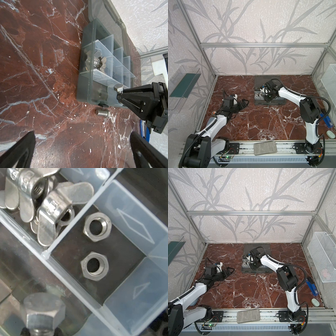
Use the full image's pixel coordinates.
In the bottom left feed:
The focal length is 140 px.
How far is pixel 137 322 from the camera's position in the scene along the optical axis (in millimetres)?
108

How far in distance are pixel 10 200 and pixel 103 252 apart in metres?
0.10

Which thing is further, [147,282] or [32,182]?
[147,282]

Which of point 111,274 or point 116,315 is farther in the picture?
point 111,274

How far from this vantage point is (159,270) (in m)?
0.13

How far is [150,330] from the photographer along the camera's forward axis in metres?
0.17

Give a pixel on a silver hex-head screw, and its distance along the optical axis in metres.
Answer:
[42, 315], 0.072 metres

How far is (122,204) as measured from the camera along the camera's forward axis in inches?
4.34

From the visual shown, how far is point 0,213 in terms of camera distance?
0.09m

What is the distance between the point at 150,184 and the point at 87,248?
8.0 centimetres

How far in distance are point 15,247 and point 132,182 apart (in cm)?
12.8

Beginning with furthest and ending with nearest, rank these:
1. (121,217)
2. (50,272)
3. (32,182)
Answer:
(50,272)
(121,217)
(32,182)

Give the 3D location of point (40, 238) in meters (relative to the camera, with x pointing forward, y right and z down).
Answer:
(0.110, -0.035, -0.010)

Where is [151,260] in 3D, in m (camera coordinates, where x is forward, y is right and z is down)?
(0.151, 0.055, 0.007)

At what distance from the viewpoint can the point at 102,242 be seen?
0.15 meters

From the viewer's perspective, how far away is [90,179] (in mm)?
110

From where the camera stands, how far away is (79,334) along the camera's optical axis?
144mm
